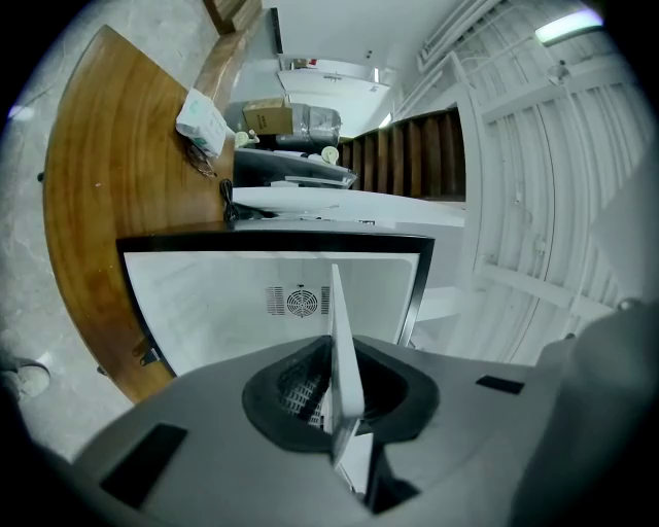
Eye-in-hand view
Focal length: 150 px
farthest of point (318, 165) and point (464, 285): point (464, 285)
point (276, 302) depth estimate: 41.1 centimeters
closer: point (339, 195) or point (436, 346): point (339, 195)
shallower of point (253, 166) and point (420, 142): point (253, 166)
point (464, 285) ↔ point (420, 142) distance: 205.1 centimeters
